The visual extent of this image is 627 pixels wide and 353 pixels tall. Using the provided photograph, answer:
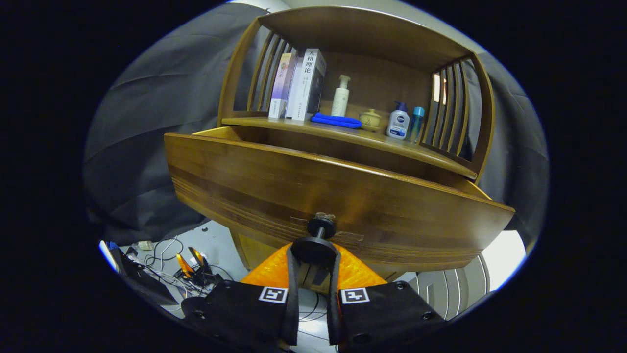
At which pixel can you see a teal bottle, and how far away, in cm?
(417,123), 39.4 cm

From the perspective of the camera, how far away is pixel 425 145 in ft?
1.418

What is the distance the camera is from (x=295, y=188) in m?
0.143

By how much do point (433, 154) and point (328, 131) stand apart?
0.232 meters

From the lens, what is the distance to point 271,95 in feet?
1.236

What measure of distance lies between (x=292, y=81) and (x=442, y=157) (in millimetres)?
429

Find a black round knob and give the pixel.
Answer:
(316,247)

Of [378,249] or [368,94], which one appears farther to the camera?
[368,94]

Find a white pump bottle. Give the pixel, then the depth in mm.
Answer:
[341, 96], 407 mm

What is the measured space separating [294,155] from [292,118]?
0.302 meters

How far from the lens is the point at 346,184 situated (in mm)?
132

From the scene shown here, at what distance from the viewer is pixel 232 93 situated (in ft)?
0.850

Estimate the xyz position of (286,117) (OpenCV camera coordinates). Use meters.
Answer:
(-0.086, -0.213, 0.415)

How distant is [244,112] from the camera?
1.075ft

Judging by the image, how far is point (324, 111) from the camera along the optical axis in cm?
52.2

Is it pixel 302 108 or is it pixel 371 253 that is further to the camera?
pixel 302 108

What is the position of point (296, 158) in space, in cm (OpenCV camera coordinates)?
(-1.7, -2.4, 13.0)

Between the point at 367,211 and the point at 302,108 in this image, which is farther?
the point at 302,108

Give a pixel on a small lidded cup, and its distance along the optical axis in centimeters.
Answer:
(371,119), 42.2 centimeters

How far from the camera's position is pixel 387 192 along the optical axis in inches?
5.08

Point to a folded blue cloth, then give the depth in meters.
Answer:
(337, 120), 0.388 meters

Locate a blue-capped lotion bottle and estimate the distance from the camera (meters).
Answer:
(398, 120), 0.406 meters

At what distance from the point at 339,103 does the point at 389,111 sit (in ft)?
0.665
